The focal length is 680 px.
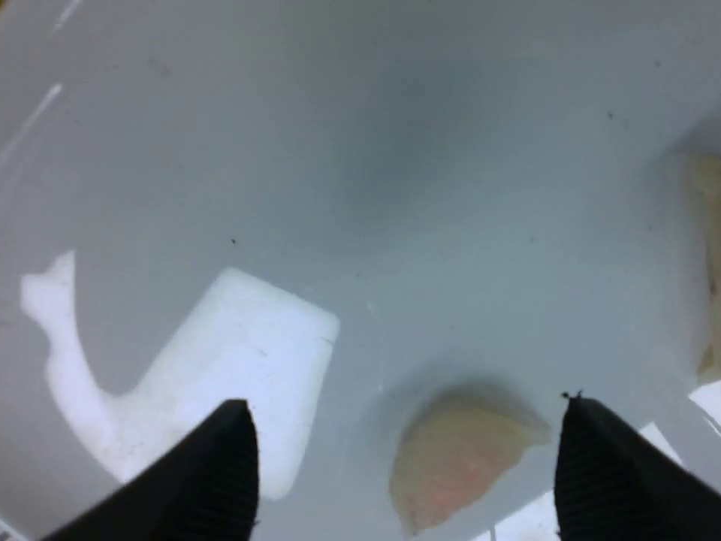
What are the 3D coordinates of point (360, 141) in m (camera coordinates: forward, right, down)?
(0.151, 0.000, -0.029)

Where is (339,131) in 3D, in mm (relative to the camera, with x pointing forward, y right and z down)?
(151, -5, -31)

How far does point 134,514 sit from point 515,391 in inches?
4.34

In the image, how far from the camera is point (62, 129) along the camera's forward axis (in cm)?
14.7

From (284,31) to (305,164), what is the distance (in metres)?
0.028

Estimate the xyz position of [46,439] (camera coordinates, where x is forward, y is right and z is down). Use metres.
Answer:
(0.175, -0.079, 0.043)

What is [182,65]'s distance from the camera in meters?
0.147

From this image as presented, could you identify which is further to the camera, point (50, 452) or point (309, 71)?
point (50, 452)

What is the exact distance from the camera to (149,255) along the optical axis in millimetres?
160

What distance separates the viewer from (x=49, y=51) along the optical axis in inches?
5.74

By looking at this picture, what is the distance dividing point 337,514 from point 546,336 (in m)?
0.072

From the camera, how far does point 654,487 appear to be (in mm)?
83

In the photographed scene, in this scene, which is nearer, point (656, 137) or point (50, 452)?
point (656, 137)

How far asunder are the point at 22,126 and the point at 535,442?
0.141m

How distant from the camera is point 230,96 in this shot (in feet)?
0.487

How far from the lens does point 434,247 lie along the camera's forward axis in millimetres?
159

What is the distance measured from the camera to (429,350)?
0.545ft

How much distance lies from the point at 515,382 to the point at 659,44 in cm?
8.4

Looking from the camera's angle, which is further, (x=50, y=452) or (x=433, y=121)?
(x=50, y=452)

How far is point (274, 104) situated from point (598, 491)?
3.97 inches

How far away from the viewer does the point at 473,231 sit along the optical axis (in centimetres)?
15.8
